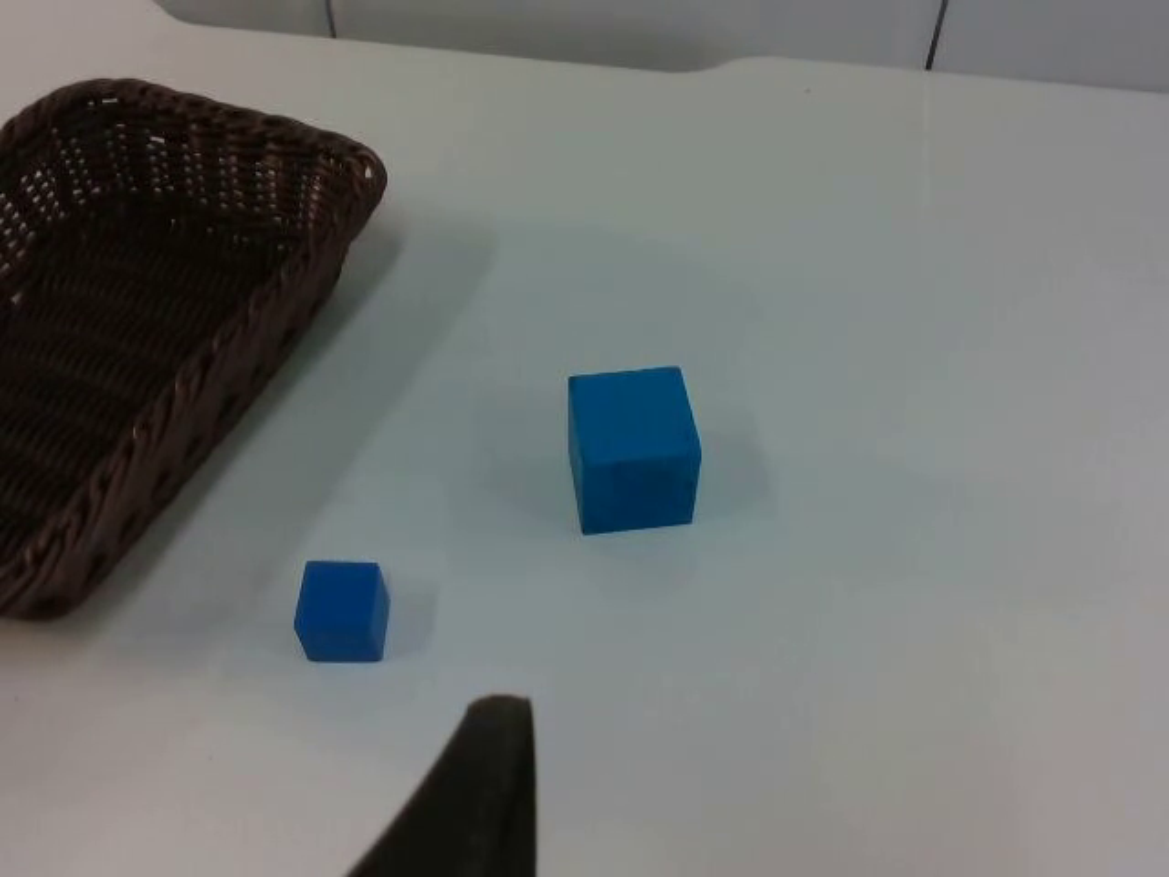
The real width of the large blue block @ (634,450) is roughly 5.3 centimeters.
The z-distance from the camera to the small blue block @ (342,611) is 42.4 centimeters.
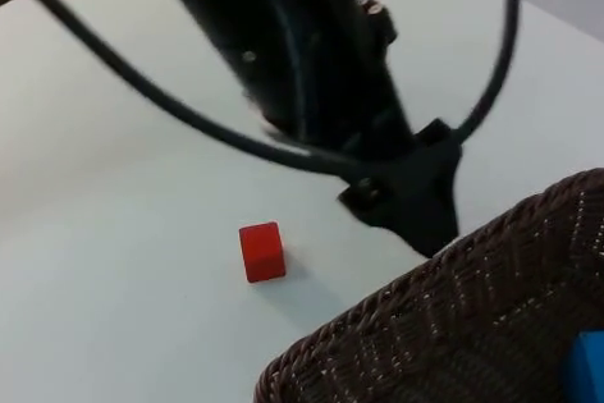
The real width of the small red cube @ (262,251) is roughly 2.9 centimeters.
The z-distance from the camera to the basket @ (405,376) is 49.5 centimeters.
